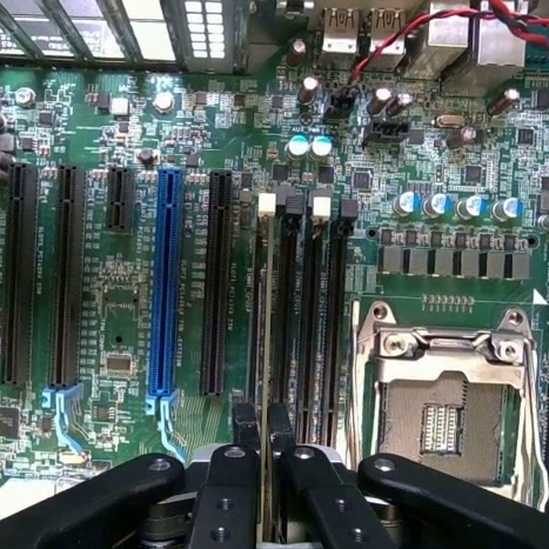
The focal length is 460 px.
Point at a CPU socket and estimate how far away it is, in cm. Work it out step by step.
Location: (442, 412)
Edge pixels: (351, 397), (536, 407)
Apparent size = √((536 - 351)² + (407 - 397)²) = 185 px
Physical size ≈ 7.7 cm
Distance = focal length × physical size / apparent size = 460 × 7.7 / 185 = 19.1 cm
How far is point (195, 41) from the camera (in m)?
0.166
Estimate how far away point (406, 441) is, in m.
0.188
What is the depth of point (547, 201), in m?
0.187
